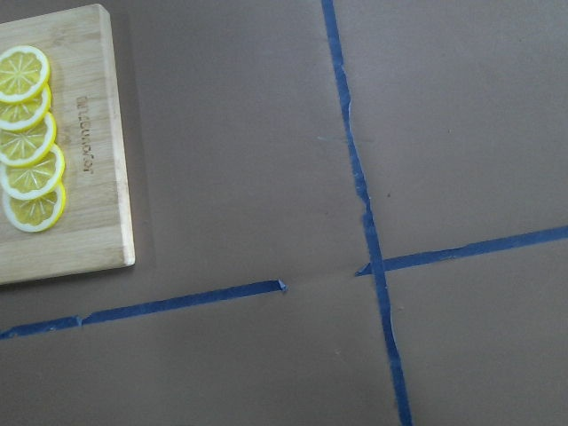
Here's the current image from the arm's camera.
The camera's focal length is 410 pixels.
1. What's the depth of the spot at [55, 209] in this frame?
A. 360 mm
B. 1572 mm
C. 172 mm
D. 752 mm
A. 360 mm
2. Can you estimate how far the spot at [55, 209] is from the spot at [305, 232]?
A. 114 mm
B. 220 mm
B. 220 mm
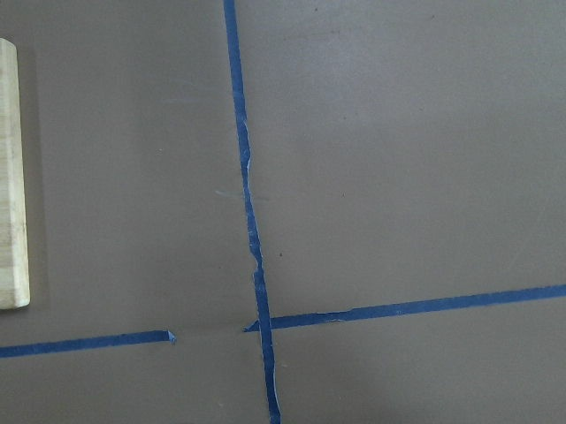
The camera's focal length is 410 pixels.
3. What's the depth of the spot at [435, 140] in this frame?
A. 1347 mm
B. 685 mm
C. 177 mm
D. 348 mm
D. 348 mm
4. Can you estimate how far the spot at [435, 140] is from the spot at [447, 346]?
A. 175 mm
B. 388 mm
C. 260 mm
A. 175 mm
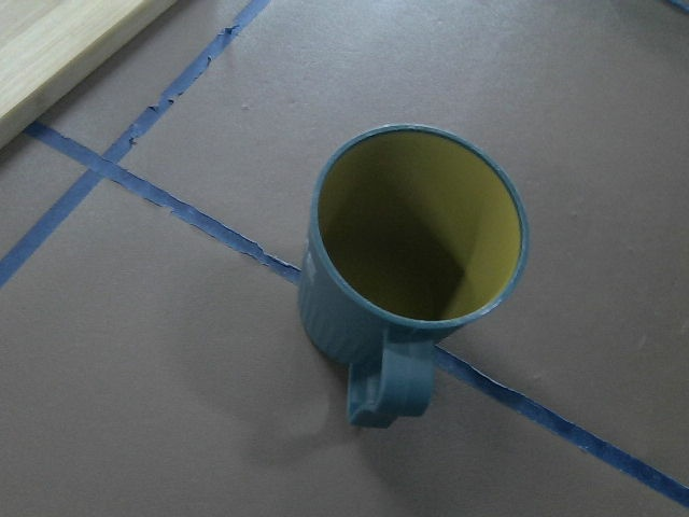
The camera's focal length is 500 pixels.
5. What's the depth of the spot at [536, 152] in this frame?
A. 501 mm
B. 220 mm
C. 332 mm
C. 332 mm
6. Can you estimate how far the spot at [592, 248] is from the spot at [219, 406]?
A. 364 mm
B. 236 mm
B. 236 mm
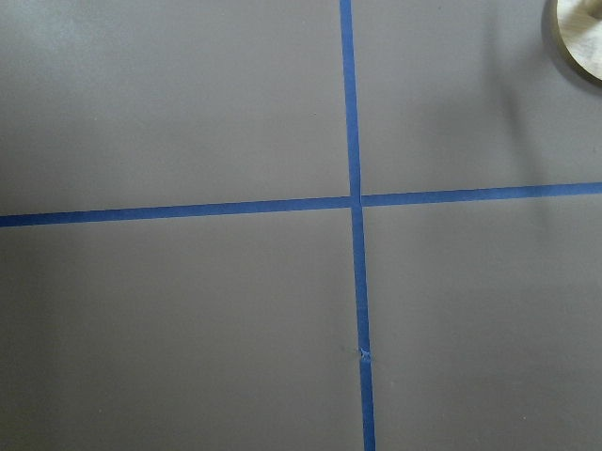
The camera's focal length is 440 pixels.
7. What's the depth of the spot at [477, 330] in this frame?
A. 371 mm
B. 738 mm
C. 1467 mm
A. 371 mm
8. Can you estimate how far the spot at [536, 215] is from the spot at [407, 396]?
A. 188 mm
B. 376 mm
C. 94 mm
A. 188 mm
